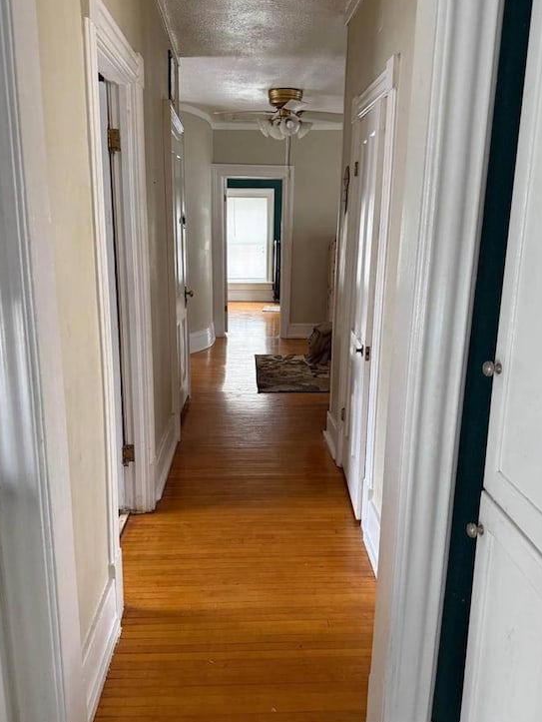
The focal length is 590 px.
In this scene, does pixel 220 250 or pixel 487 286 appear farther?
pixel 220 250

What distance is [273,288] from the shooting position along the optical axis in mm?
10489

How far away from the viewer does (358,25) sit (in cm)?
176

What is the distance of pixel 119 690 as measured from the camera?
1.76 meters

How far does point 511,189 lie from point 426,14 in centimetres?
35

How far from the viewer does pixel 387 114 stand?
210cm

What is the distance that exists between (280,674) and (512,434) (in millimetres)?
1186

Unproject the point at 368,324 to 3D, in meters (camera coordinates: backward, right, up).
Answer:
(-2.55, 0.42, 0.16)

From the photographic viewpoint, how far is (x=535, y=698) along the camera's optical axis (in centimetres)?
103

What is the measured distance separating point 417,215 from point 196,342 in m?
5.21

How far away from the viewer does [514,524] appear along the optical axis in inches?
43.5

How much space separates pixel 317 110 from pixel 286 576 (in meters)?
4.69

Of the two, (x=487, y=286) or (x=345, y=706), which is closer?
(x=487, y=286)

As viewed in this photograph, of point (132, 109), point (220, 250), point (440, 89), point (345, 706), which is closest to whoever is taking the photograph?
point (440, 89)

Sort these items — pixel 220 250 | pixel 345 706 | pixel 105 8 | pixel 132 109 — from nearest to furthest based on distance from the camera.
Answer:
pixel 105 8 < pixel 345 706 < pixel 132 109 < pixel 220 250

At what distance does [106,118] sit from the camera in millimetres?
2272

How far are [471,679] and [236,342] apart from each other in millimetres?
5735

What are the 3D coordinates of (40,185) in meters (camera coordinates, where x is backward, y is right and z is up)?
(-1.11, -0.43, 0.33)

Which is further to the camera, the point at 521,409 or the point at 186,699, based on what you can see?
the point at 186,699

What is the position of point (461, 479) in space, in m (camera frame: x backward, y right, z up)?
(-1.26, 0.41, -0.26)

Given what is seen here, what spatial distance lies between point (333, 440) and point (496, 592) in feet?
7.70

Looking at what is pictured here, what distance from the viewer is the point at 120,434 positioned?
260 centimetres

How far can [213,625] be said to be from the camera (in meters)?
2.05
